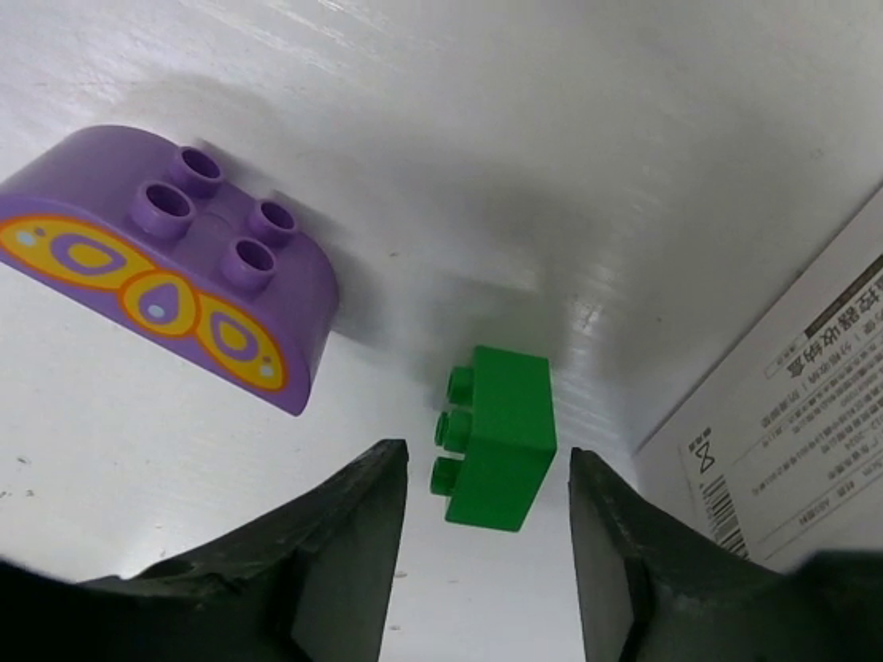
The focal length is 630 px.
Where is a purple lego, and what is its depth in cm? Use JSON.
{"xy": [129, 221], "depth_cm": 10.1}
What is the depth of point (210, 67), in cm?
11.2
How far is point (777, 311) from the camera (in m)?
0.14
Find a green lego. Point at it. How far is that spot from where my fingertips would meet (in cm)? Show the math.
Where the fingertips would meet: pixel (483, 457), depth ≈ 14.9 cm
Green lego: pixel (500, 422), depth ≈ 13.7 cm
Forward = object depth - fingertip depth = 13.7 - 14.9 = -1.2 cm
Right of the fingertips ≈ 0.4 cm
Down from the fingertips ≈ -0.9 cm
Straight-line distance = sqrt(forward^2 + right^2 + down^2) = sqrt((-1.2)^2 + 0.4^2 + (-0.9)^2) = 1.6 cm
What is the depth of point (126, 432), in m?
0.17
